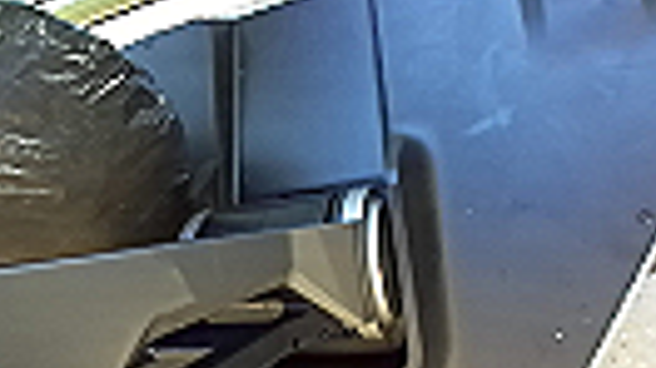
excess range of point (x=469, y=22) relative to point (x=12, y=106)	4.9 inches
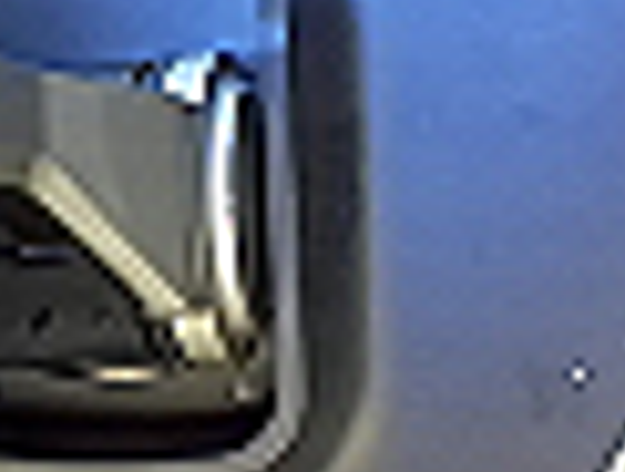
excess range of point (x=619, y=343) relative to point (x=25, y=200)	4.7 inches
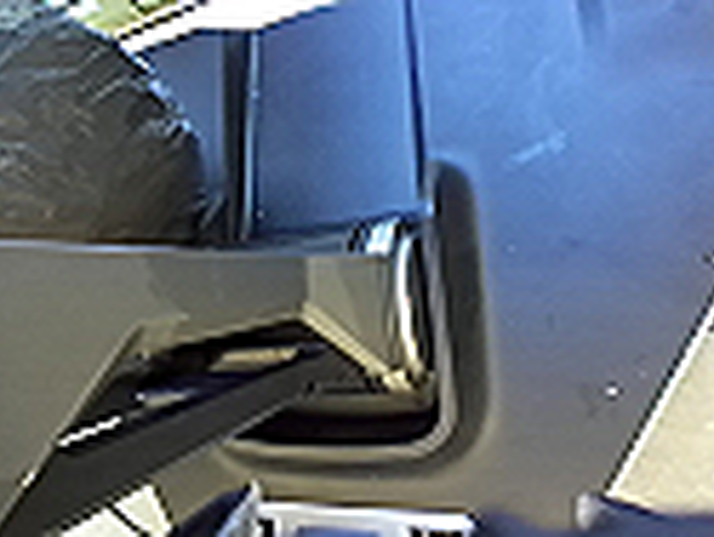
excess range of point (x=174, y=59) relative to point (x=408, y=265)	7.5 inches
